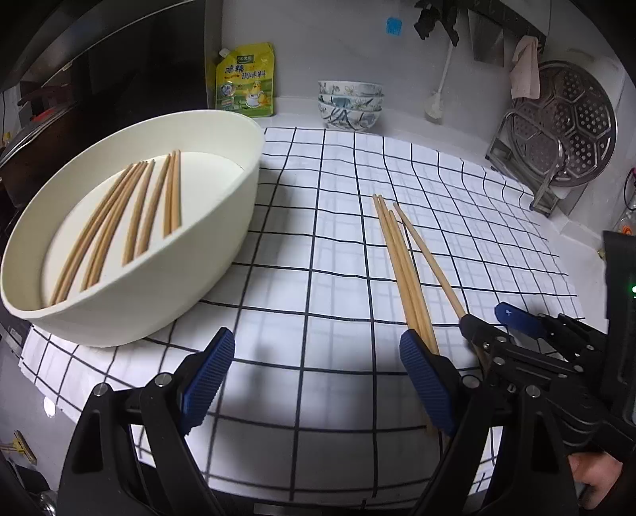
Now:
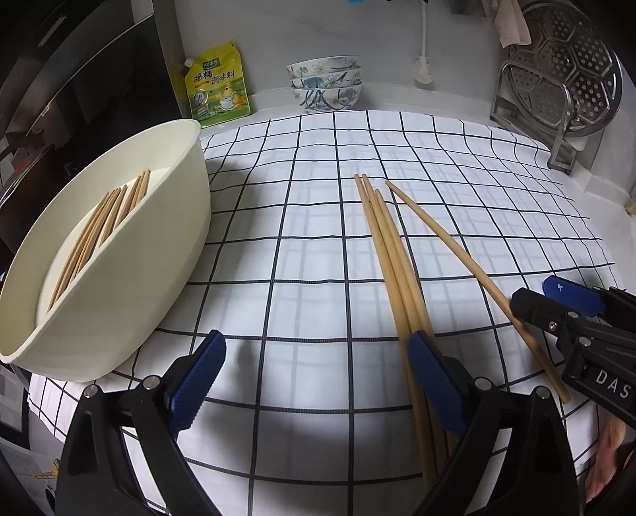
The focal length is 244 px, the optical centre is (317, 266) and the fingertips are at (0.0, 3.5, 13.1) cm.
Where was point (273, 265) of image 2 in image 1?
[310, 257]
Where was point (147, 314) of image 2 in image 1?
[193, 291]
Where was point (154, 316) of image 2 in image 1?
[199, 291]
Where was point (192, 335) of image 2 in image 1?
[237, 308]
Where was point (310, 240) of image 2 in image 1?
[339, 242]
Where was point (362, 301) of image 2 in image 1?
[380, 294]
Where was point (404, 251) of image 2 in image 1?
[410, 261]
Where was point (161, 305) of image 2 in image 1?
[207, 282]
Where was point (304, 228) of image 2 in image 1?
[333, 231]
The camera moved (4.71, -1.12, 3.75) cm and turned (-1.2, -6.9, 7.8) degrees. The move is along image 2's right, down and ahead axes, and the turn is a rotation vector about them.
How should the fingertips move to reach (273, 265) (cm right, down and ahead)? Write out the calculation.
In image 1: (310, 257)
Lens distortion: small
Corrected for the turn = (310, 257) rotated by (1.2, 6.9, -7.8) degrees = (338, 251)
Disparity in x = 338 - 273 = 65 px
Pixels from centre = 338 - 317 = 21 px
Depth = (focal length * move right - pixels from centre * move ahead) / disparity = (244 * 4.71 - 21 * 3.75) / 65 = (1149.24 - 78.75) / 65 = 1070.49 / 65 = 16.5 cm
Right of the camera = (x - centre x) * depth / focal length = (273 - 317) * 16.5 / 244 = -3.0 cm
Down from the camera = (y - centre y) * depth / focal length = (265 - 266) * 16.5 / 244 = -0.1 cm
Offset = (right, down, depth) - fingertips = (-3.0, -0.1, 16.5) - (0.0, 3.5, 13.1) = (-3.0, -3.6, 3.4) cm
Between the fingers? no
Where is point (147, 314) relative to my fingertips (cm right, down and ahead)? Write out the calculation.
In image 1: (193, 291)
Lens distortion: too large to triangulate
Depth by eye: about 11.8 cm
Right of the camera: about -10.2 cm
Down from the camera: about 2.9 cm
Offset = (right, down, depth) - fingertips = (-10.2, 2.9, 11.8) - (0.0, 3.5, 13.1) = (-10.2, -0.6, -1.3) cm
Between the fingers? no
